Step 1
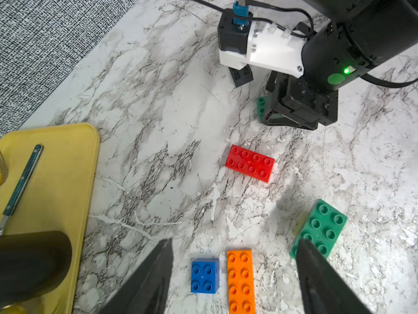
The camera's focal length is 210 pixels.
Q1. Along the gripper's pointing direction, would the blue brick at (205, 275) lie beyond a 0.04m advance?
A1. yes

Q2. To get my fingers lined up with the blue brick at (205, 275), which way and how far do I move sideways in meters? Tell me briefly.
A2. Just about 0.030m to the left.

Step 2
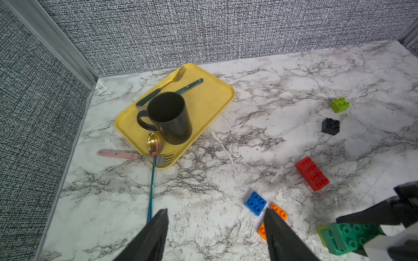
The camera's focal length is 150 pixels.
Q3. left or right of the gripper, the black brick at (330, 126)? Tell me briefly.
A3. Right, that's it.

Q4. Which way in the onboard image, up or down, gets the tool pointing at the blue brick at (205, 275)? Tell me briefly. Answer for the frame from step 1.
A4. Down in the wrist-cam view.

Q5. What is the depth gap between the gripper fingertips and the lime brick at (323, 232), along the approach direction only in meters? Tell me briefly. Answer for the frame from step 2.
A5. Roughly 0.089m.

